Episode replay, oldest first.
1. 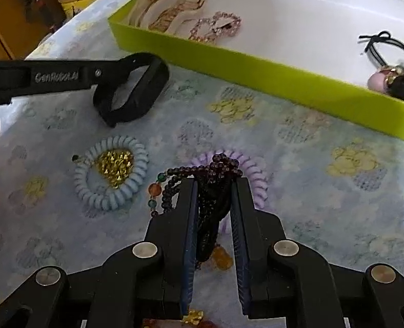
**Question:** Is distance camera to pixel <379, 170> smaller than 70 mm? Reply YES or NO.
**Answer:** NO

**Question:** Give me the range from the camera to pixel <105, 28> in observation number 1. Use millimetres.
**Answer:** approx. 314 mm

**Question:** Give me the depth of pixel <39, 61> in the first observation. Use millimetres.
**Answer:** approx. 139 mm

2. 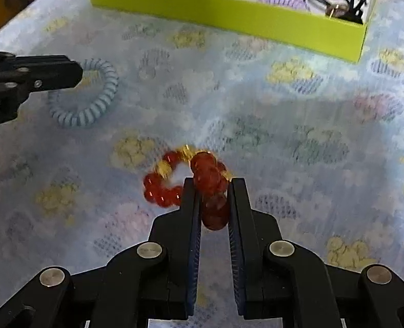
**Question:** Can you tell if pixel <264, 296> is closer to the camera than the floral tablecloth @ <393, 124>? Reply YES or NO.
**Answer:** YES

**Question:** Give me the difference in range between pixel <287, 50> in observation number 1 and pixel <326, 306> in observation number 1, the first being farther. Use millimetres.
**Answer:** approx. 179 mm

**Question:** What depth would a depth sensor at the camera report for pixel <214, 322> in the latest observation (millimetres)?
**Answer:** approx. 132 mm

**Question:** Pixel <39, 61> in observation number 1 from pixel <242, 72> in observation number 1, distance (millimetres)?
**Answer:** approx. 133 mm

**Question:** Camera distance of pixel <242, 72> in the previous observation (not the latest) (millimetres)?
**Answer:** approx. 211 mm

